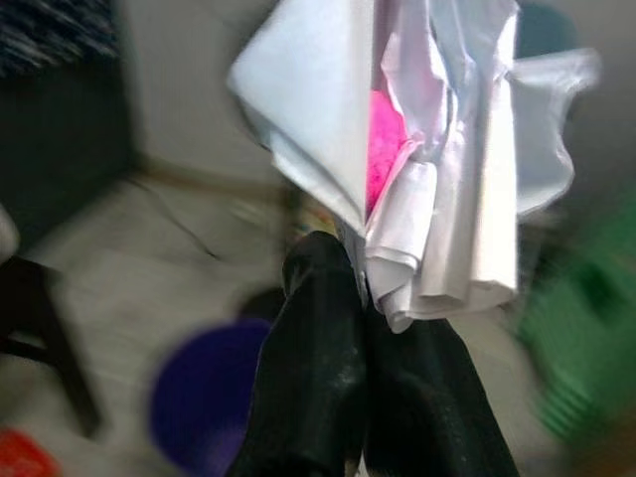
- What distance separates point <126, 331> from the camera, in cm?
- I'd say 93.7cm.
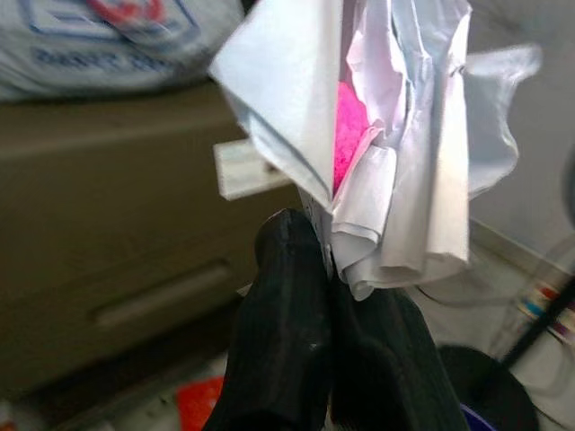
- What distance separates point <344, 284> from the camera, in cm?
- I'd say 6.6cm.
